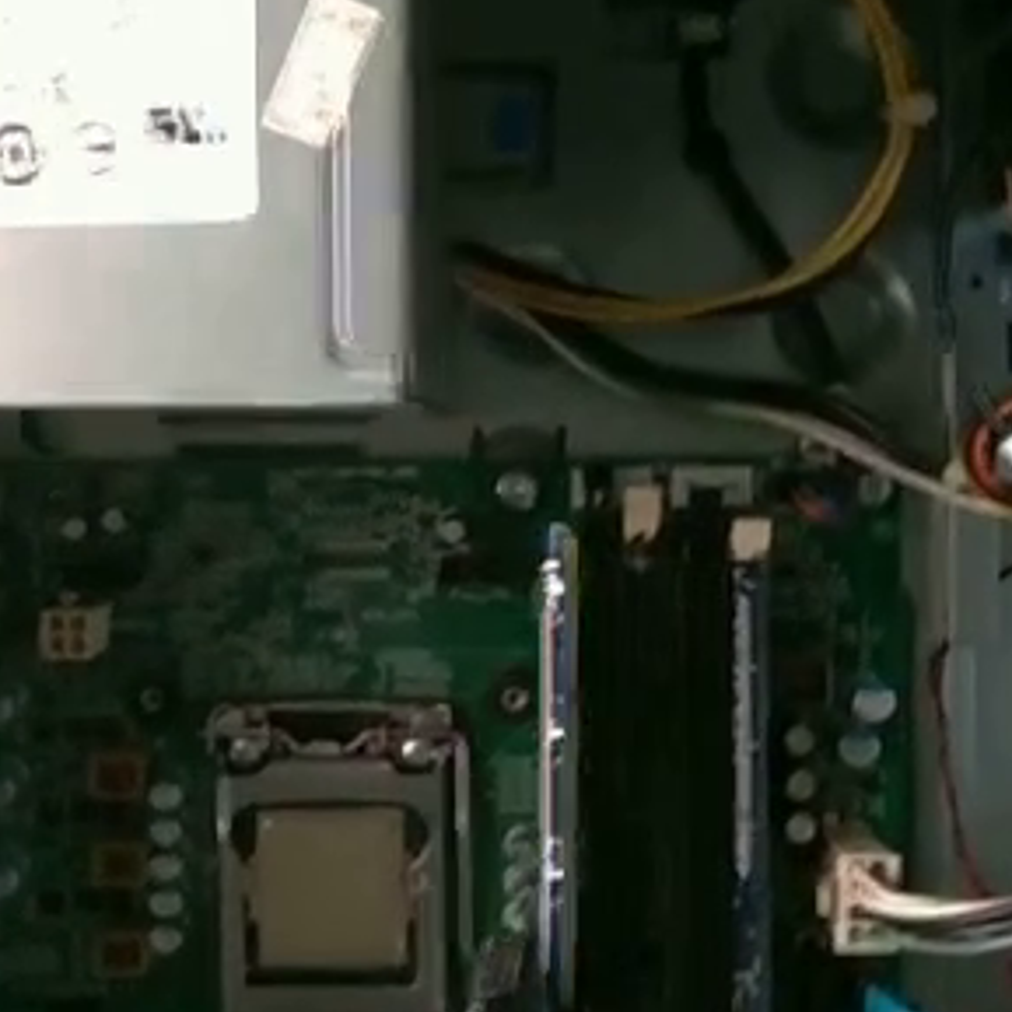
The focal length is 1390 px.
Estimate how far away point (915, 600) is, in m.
0.29
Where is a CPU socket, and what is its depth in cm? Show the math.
Location: (344, 859)
Opposite edges: (218, 863), (467, 863)
Span in the image = 467 − 218 = 249 px
Actual span ≈ 5.1 cm
Distance from the camera = focal length × actual span / span in the image = 1390 × 5.1 / 249 = 28.5 cm
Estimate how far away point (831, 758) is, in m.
0.28
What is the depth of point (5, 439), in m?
0.29
